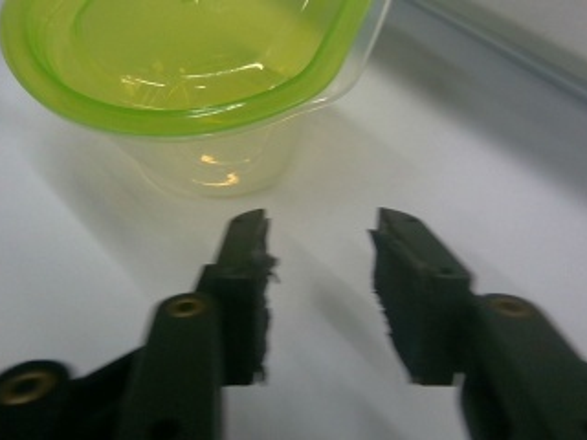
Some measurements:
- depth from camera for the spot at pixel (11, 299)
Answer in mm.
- I'd estimate 140 mm.
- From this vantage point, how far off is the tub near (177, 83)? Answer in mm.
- That's 171 mm.
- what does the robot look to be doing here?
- It looks like the open gripper is lining up to grab something on the white surface.
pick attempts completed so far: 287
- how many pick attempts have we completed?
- We've completed 287 pick attempts.
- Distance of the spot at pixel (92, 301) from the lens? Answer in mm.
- Around 138 mm.
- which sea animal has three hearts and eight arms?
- That's the octopus.
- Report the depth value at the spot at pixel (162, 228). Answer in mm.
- Looks like 149 mm.
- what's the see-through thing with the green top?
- It's a clear plastic food container with a lid.
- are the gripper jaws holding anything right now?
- No, they're empty.
